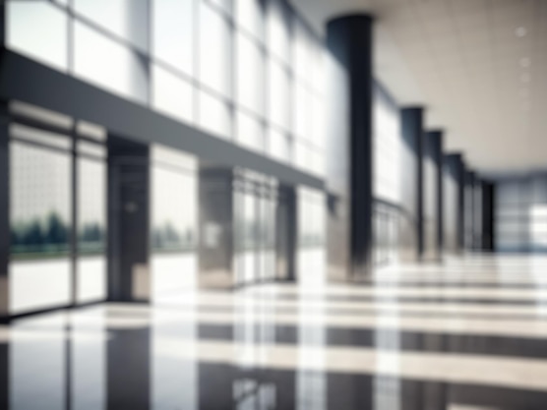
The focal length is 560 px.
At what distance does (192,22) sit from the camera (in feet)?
45.1

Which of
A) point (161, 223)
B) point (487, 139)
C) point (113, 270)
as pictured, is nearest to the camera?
point (113, 270)

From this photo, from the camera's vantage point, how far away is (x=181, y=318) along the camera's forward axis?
10.3m

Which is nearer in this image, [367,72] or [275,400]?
[275,400]

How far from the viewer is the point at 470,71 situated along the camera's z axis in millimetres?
21361

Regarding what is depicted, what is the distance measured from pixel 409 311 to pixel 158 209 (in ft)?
24.1

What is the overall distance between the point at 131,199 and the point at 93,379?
7.28 meters

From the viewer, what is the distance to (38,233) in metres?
12.4

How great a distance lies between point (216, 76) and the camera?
14.8 meters

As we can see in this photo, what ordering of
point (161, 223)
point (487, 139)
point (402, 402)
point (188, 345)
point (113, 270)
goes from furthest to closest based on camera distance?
point (487, 139)
point (161, 223)
point (113, 270)
point (188, 345)
point (402, 402)

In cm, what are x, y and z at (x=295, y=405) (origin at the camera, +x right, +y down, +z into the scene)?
(20, 180, 501)

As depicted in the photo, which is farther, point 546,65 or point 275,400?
point 546,65

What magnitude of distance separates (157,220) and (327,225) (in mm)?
5156

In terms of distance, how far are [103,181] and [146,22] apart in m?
3.69

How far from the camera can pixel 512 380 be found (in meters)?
5.94

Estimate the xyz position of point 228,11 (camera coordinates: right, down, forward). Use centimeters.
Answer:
(-120, -521, 1502)

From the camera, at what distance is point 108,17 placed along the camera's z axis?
11.2 metres

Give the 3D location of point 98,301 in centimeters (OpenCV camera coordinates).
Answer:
(-387, 214, 1242)

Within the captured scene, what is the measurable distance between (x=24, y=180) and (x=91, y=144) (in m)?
1.64

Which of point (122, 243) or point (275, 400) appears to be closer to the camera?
point (275, 400)

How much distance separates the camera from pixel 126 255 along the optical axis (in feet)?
41.8

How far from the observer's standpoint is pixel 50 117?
8.88m

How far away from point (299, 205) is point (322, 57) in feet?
20.4
